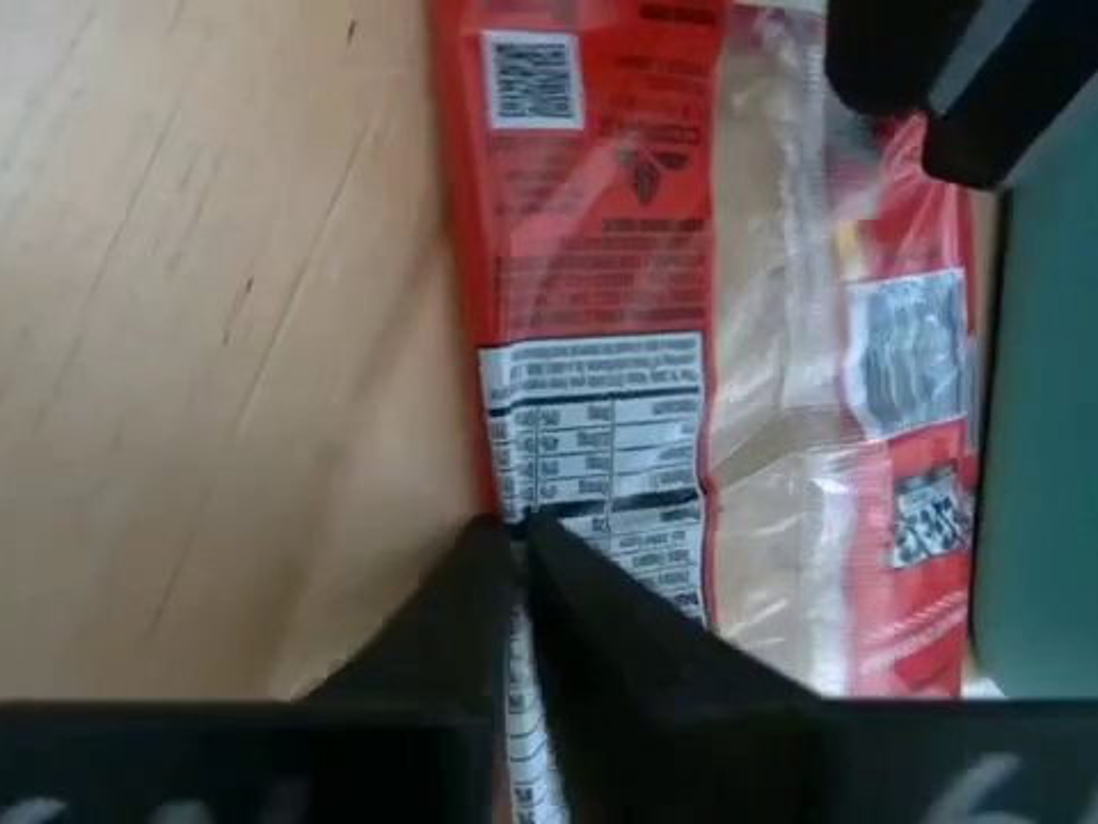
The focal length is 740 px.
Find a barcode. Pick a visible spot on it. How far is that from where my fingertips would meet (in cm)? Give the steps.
Where the fingertips would meet: at (523, 542), depth: about 10.9 cm
Barcode: at (909, 378), depth: about 13.1 cm
Forward = object depth - fingertip depth = 13.1 - 10.9 = 2.2 cm
Right of the fingertips: about 7.2 cm
Down from the fingertips: about -2.5 cm
Straight-line distance = sqrt(forward^2 + right^2 + down^2) = sqrt(2.2^2 + 7.2^2 + (-2.5)^2) = 7.9 cm
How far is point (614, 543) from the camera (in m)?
0.101
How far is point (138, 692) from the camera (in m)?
0.065
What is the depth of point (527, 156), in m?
0.090
